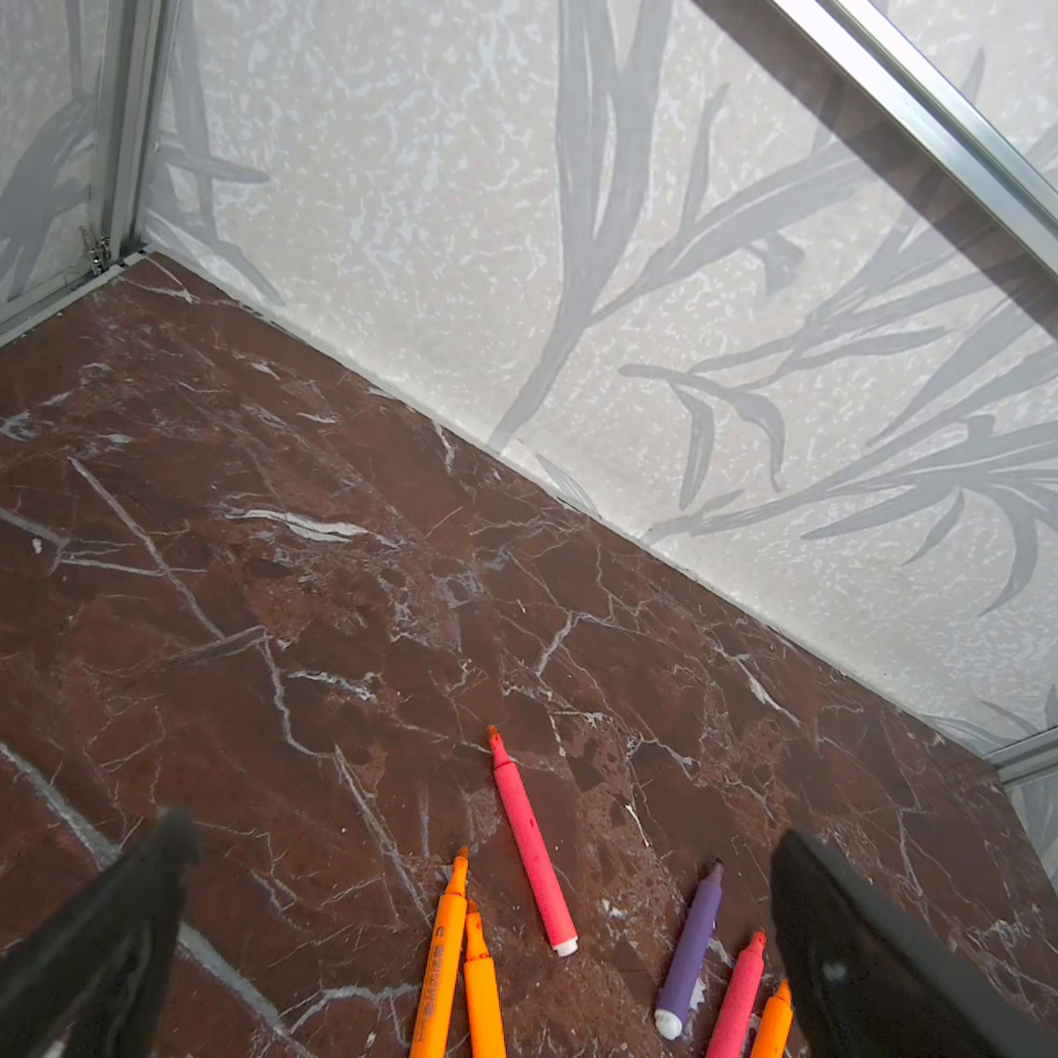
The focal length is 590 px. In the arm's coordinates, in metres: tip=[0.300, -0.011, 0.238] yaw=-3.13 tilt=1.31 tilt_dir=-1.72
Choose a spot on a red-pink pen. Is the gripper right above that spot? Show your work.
Red-pink pen: pixel (531, 852)
Going straight down, the gripper lands at: (171, 1057)
Gap right in the picture ≈ 0.167 m
Gap up in the picture ≈ 0.093 m
Picture right, in the arm's axes = (cos(yaw), sin(yaw)) = (cos(-3.13), sin(-3.13)) = (-1.000, -0.012)
Picture up, in the arm's axes = (-sin(yaw), cos(yaw)) = (0.012, -1.000)
Move = gap right × picture right + gap up × picture up = 0.167 × (-1.000, -0.012) + 0.093 × (0.012, -1.000) = (-0.166, -0.095) m
Goal = tip + move = (0.300, -0.011) + (-0.166, -0.095) = (0.134, -0.106) m
Distance to move = √((-0.166)² + (-0.095)²) = 0.191 m
Lined up (within 0.02 m)? 0.191 ≥ 0.02, so no
